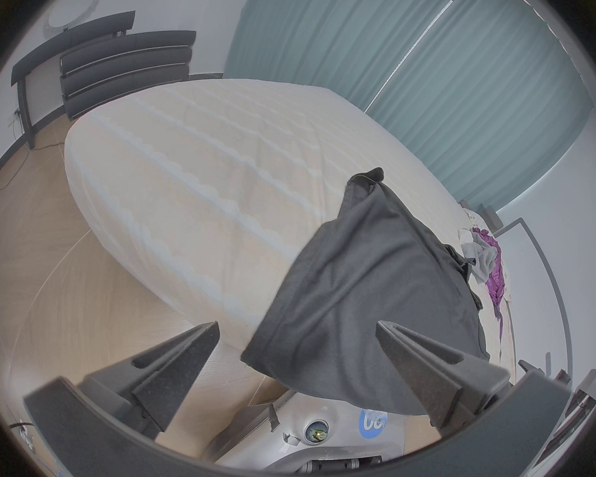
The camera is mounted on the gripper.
> What depth does the camera see pixel column 411, row 188 at in inches? No need to be exact.
Approx. 20 inches.
> Which one is closer to the lens, pixel column 264, row 344 or pixel column 295, row 135, in this image?
Pixel column 264, row 344.
> Identify the one closer to the camera: pixel column 264, row 272 or pixel column 366, row 91.
Pixel column 264, row 272.
> Does pixel column 320, row 147 or pixel column 281, row 338 sit farther from the camera?
Pixel column 320, row 147.
